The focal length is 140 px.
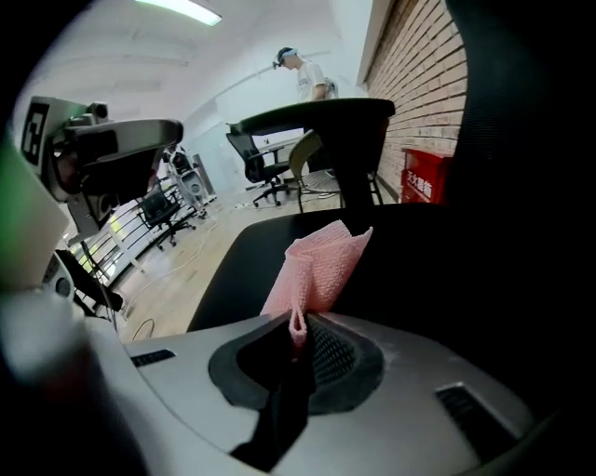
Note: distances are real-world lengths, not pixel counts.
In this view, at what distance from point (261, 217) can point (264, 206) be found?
32.8 centimetres

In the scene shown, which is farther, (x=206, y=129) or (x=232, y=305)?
(x=206, y=129)

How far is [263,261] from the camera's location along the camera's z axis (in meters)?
0.19

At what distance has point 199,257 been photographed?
1167mm

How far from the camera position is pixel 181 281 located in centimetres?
93.2

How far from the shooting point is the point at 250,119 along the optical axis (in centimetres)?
17.0

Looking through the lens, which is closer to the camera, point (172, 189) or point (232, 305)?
point (232, 305)

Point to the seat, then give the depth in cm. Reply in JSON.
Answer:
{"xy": [243, 271], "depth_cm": 18.7}

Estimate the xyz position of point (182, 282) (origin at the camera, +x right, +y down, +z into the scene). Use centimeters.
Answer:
(-96.1, 35.3, 91.8)

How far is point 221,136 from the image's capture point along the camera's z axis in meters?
2.41

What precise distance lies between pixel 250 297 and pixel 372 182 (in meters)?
0.80

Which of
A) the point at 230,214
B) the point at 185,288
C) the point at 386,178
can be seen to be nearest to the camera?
the point at 185,288

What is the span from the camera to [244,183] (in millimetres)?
3019

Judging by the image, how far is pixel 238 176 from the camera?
2936 mm

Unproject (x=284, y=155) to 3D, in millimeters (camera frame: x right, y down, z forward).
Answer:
(-264, -1371, 2115)

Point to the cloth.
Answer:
(317, 274)

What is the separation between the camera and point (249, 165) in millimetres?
1596

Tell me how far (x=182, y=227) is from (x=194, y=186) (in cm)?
93.8

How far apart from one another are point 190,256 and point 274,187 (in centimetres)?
137.2
